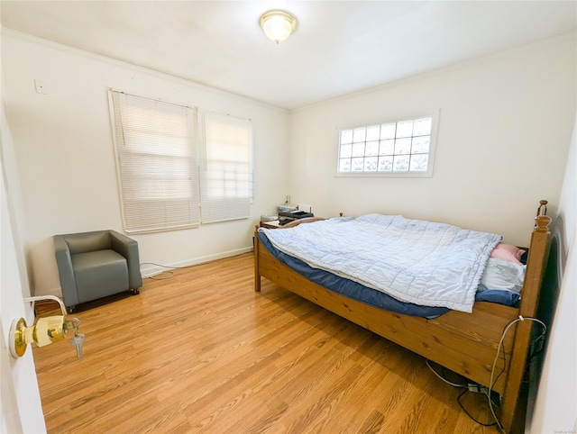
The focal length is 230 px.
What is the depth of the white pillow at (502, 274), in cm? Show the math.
Endpoints: (483, 273), (523, 281)
True span ≈ 26.7 cm
Span in pixels = √((523 - 483)² + (281 - 273)²) = 41 px
Distance = focal length × true span / span in pixels = 230 × 26.7 / 41 = 149.8 cm
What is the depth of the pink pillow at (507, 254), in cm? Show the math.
Endpoints: (490, 255), (522, 263)
True span ≈ 27.9 cm
Span in pixels = √((522 - 490)² + (263 - 255)²) = 33 px
Distance = focal length × true span / span in pixels = 230 × 27.9 / 33 = 194.5 cm
